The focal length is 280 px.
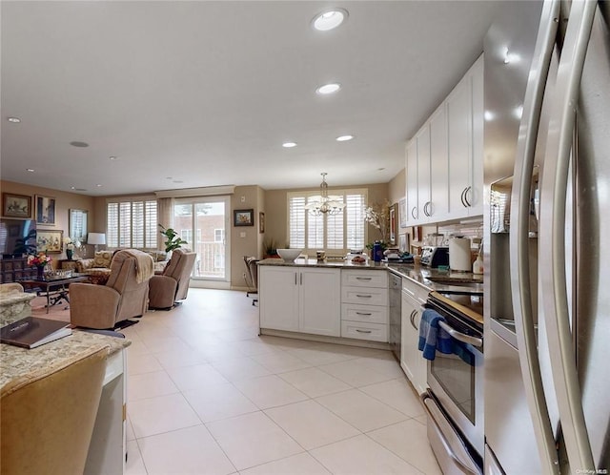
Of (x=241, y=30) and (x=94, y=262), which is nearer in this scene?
(x=241, y=30)

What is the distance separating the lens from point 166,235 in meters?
6.86

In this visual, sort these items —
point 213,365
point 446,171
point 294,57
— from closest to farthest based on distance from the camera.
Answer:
point 294,57, point 446,171, point 213,365

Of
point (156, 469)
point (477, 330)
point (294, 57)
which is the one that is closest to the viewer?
point (477, 330)

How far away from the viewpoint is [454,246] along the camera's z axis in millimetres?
2412

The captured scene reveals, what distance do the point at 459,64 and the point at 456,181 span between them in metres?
0.79

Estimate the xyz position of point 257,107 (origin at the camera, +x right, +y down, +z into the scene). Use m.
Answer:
(-0.44, -1.20, 2.62)

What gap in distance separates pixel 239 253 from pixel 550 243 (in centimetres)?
670

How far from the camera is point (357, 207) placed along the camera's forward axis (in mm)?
6672

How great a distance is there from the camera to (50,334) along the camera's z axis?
1.11 meters

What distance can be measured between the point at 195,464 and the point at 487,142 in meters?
2.02

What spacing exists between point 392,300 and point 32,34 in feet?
10.8

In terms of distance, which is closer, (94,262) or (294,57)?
(294,57)

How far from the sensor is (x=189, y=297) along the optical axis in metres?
5.98

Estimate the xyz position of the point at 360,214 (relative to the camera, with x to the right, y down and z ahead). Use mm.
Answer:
(1302, -545, 6633)

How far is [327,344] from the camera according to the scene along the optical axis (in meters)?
3.26

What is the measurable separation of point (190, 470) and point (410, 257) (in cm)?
283

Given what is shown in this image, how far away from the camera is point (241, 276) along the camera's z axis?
267 inches

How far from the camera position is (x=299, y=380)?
2441mm

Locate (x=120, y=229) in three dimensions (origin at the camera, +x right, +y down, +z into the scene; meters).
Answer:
(-5.14, -0.23, 7.91)

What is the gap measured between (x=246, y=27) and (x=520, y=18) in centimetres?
139

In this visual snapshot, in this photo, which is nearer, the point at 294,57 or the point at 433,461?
the point at 433,461

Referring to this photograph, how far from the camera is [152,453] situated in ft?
5.22
